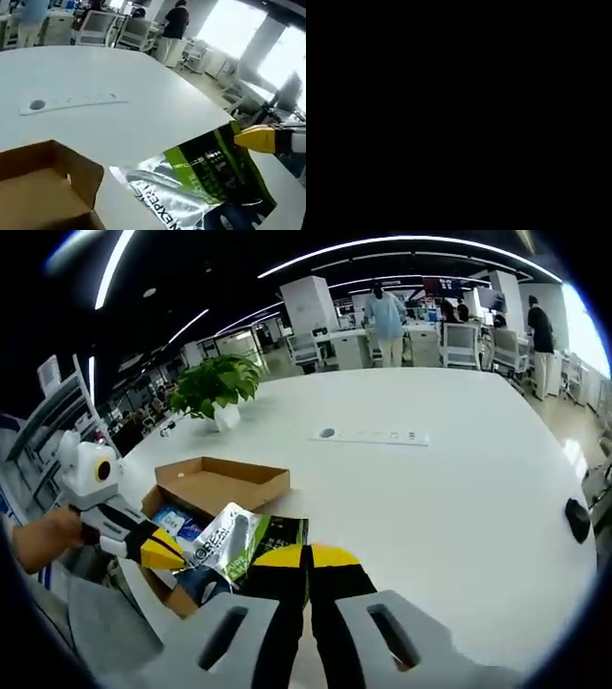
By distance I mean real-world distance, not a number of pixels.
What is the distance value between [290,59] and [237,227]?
4.477 m

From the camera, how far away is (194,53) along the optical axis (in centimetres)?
433.6

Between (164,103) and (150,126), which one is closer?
(150,126)

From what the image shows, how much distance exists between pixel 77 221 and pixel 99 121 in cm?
28.8

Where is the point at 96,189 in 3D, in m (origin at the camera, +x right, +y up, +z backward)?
(-0.053, -0.062, -0.152)

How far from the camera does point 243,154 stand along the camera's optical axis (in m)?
0.194

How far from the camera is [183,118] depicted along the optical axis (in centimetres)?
55.7

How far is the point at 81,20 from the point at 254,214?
2.653 meters

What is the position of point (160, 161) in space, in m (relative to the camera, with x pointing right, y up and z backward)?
(0.008, -0.045, -0.178)

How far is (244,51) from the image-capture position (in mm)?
3989

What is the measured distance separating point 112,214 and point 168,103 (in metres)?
0.428

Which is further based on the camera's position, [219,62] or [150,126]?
[219,62]

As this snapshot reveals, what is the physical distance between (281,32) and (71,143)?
15.489 ft

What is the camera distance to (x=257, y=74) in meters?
3.594

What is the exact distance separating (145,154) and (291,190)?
487mm

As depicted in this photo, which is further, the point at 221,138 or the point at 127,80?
the point at 127,80

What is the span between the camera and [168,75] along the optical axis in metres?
0.905

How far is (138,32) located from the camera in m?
2.890

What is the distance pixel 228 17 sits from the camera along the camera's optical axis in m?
4.188

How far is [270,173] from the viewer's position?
48.2 centimetres

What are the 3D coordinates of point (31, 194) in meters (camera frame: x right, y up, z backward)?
(-0.142, -0.075, -0.165)

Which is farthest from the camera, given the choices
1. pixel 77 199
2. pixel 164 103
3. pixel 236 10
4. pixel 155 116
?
pixel 236 10

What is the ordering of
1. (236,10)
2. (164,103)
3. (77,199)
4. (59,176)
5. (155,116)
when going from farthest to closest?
(236,10) → (164,103) → (155,116) → (59,176) → (77,199)
